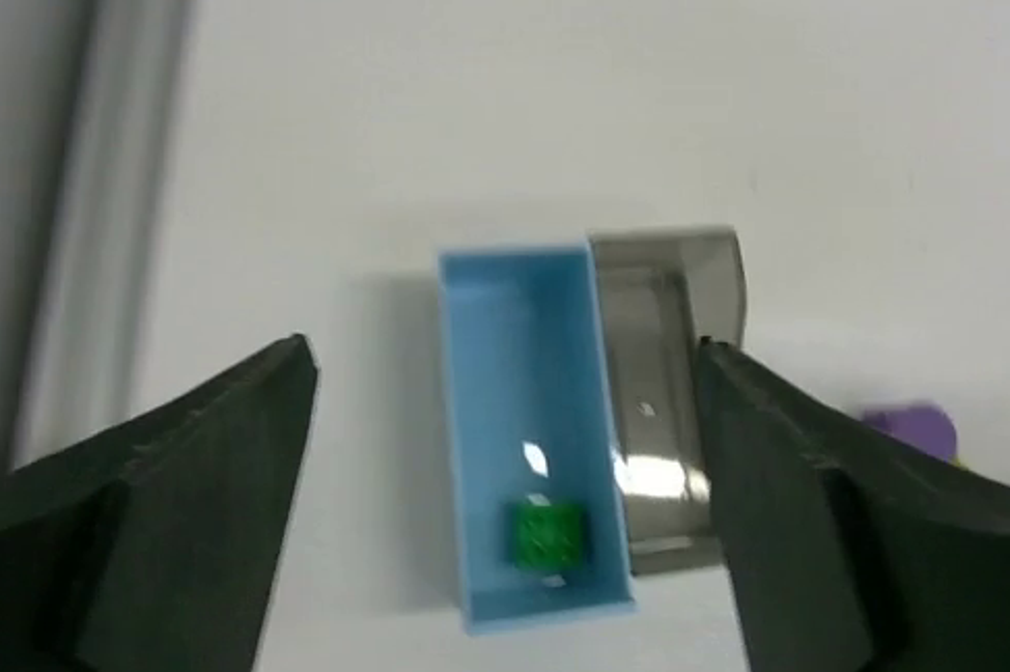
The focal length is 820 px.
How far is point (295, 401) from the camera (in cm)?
14.1
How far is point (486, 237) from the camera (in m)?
0.47
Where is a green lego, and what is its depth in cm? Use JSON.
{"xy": [550, 529], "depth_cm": 40.4}
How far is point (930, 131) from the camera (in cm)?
53.6
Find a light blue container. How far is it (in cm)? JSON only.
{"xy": [525, 364], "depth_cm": 44.4}
